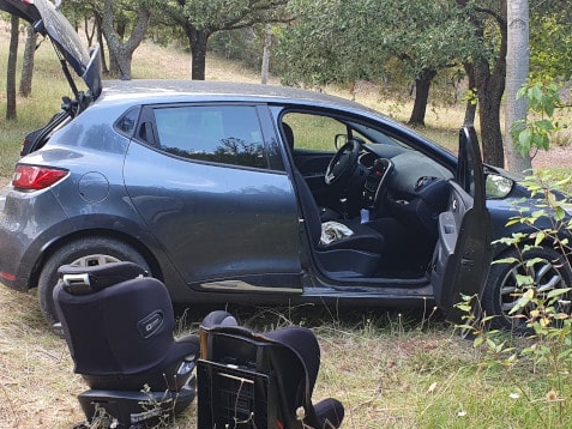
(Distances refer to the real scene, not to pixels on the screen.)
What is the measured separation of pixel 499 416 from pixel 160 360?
174 centimetres

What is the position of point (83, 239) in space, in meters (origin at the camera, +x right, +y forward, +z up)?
(-1.29, 5.12, -0.16)

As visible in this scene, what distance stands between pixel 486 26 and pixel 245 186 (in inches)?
354

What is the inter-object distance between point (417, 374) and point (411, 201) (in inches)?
52.6

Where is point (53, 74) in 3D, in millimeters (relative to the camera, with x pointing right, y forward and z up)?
(-10519, 36562, 6293)

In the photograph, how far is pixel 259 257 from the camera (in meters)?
5.25

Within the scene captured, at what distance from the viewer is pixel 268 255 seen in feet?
17.2

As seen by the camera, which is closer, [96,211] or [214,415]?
[214,415]

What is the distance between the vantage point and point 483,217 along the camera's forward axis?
4879mm

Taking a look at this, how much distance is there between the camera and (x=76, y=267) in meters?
3.77

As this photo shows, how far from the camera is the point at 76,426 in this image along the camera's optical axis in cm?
403

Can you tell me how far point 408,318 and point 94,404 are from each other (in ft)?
8.82

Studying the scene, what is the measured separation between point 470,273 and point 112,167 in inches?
92.7

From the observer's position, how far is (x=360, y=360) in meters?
5.10

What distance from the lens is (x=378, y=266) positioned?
18.5 ft

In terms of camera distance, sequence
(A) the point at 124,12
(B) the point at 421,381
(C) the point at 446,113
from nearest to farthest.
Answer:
(B) the point at 421,381 < (A) the point at 124,12 < (C) the point at 446,113

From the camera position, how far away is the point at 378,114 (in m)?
5.83

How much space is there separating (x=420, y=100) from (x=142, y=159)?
24.2 m

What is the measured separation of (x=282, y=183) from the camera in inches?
208

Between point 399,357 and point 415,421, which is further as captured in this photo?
point 399,357

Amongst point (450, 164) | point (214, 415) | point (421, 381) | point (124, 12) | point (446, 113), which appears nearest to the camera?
point (214, 415)

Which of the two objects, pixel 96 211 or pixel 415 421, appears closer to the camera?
pixel 415 421

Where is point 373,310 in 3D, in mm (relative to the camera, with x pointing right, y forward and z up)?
(657, 6041, -728)
